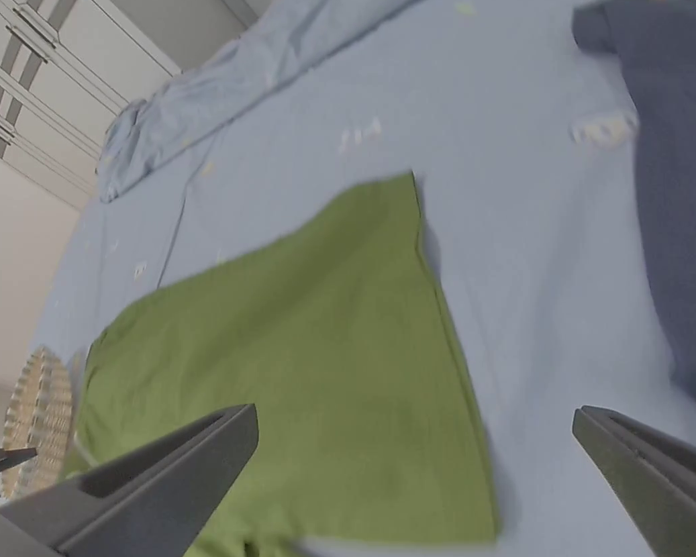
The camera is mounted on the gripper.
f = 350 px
If you measured straight from the spot at pixel (213, 199) to the spot at pixel (157, 374) with a ruler, what would you get? Give it in millimetres. Just the number. Answer: 252
i need the depth for the spot at pixel (231, 370)
Give it in millimetres. Just the number. Answer: 258
Can you estimate how far the spot at pixel (448, 70) is from the spot at pixel (588, 90)? Give it in millimetres. Just the number. Answer: 146
Where along the depth axis is the spot at pixel (187, 371), counting from the camera? Give it in millimetres. Just the number. Answer: 269
Distance of the spot at pixel (157, 374) from the lens? Give it in millimetres. Just the number. Answer: 288
quick q: the spot at pixel (588, 90) under 400 millimeters from the cam? (yes/no) Answer: yes
is the camera less than 210 millimeters away from the spot at pixel (448, 70)
(yes/no) Answer: no
